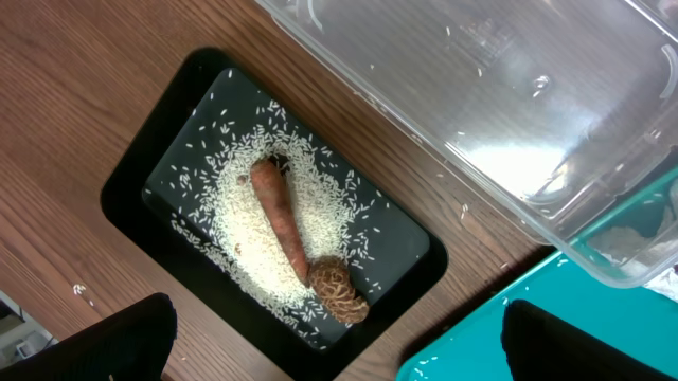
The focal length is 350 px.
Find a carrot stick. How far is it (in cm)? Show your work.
Location: (269, 185)
Edge pixels: (257, 162), (308, 267)
Span in the image = sqrt((308 - 257)**2 + (267 - 162)**2) = 117 px
Real span ~ 10.7 cm
Distance = focal length * real span / span in the image = 350 * 10.7 / 117 = 32.0 cm
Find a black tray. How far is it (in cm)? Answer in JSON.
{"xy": [210, 85], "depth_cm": 31.0}
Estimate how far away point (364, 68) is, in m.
0.289
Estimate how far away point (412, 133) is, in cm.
29.6
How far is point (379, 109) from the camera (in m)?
0.297
